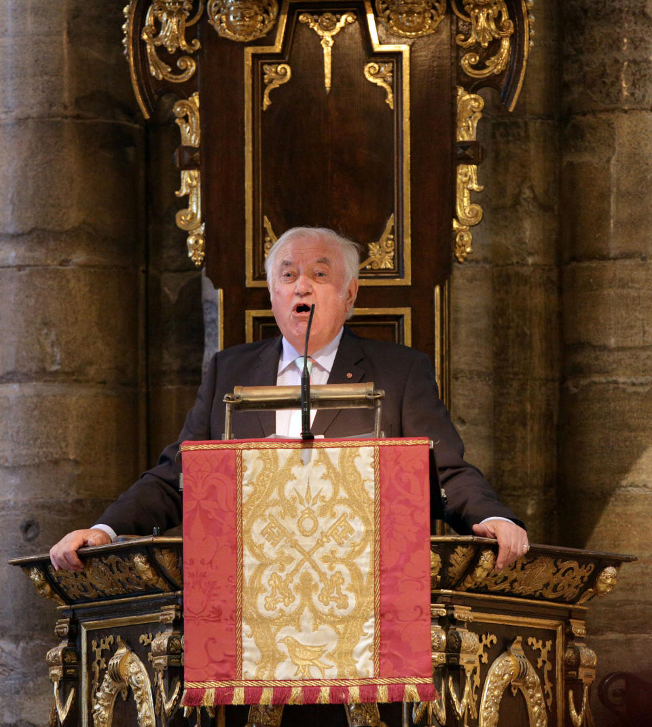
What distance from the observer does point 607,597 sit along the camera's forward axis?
11.2 meters

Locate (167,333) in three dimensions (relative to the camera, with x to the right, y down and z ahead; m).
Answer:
(-0.68, -0.13, 12.00)

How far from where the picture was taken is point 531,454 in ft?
38.6

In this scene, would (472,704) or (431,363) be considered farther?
(431,363)

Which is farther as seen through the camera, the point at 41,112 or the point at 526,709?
the point at 41,112

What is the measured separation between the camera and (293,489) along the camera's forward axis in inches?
270

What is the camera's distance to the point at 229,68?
33.8ft

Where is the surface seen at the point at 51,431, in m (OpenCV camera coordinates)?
(-1.11, 0.28, 11.26)

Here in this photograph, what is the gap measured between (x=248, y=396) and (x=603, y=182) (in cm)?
476

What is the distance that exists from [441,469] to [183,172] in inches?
96.6

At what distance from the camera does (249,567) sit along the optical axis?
6.84m

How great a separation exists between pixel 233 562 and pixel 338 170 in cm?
362

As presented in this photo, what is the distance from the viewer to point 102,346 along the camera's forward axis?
1148cm

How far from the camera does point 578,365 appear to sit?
1161cm

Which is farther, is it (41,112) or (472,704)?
(41,112)

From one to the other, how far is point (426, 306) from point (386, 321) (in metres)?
0.18

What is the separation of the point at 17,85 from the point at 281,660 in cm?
508

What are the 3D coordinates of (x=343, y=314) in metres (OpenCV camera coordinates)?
(0.06, -0.16, 9.28)

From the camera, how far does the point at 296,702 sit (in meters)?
6.75

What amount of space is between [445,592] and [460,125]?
3.39 meters

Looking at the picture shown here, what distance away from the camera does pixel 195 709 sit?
23.3 ft
